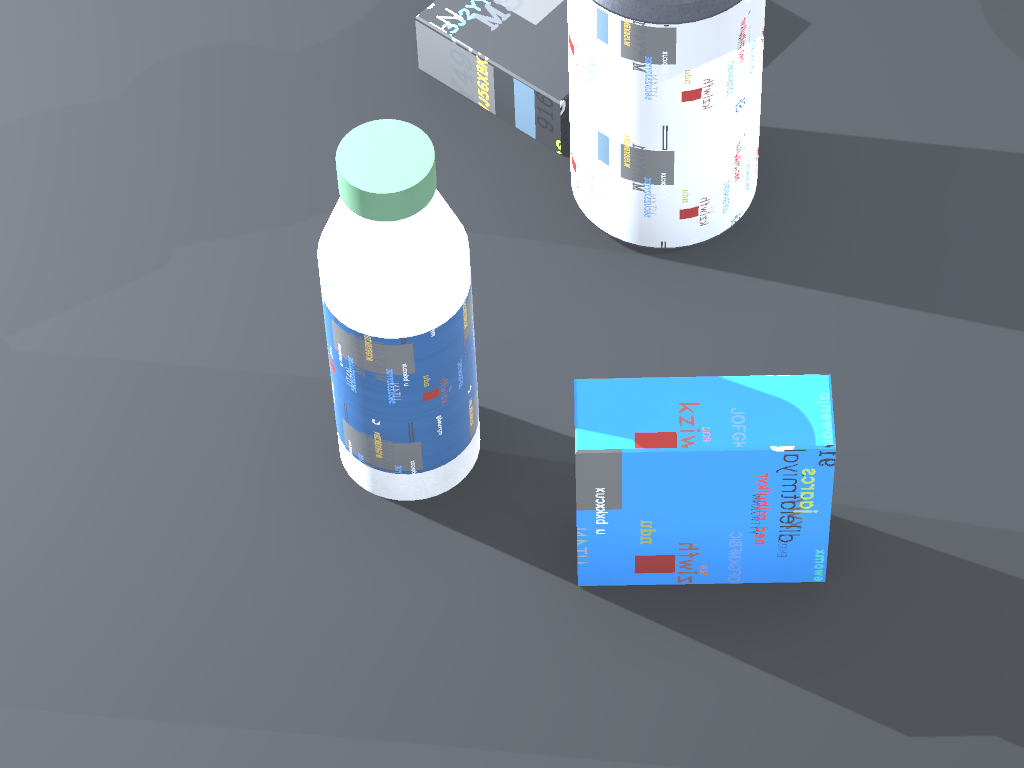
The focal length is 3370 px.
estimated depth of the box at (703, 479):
105.0 cm.
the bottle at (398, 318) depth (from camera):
104.4 cm.
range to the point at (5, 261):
118.9 cm.
